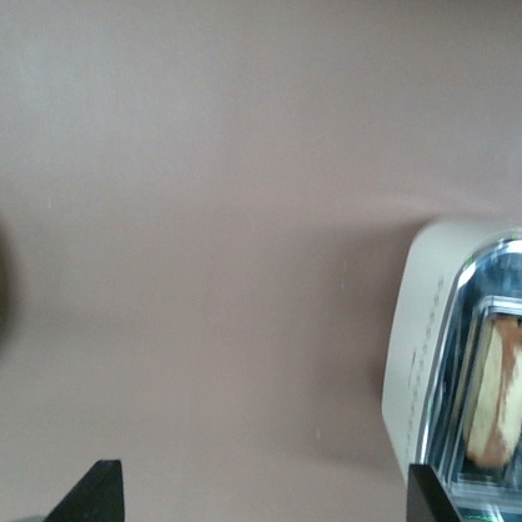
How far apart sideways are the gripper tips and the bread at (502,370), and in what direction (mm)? Right 157 mm
